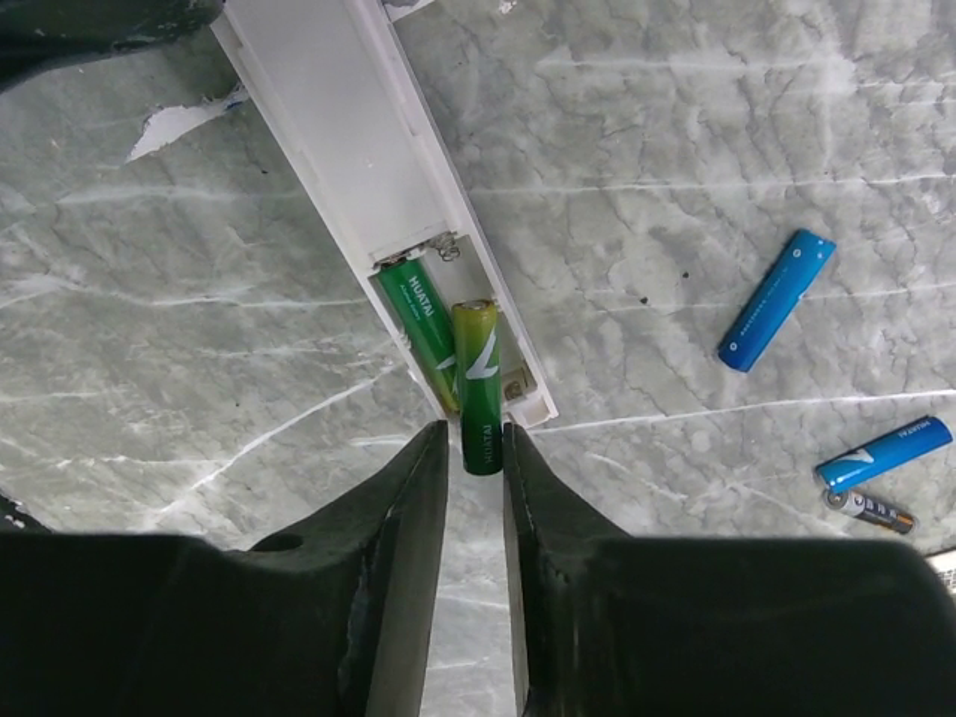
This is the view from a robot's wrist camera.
(1) From the camera's point of view, is the green battery near (472, 317) or the blue battery near (804, 254) farther away?
Solution: blue battery
(2) Before I do anything, I need to know how wide the blue battery near (804, 254) is. Answer in millimeters.
Solution: 11
(3) The blue battery near (804, 254), length end to end in millimeters?
Solution: 42
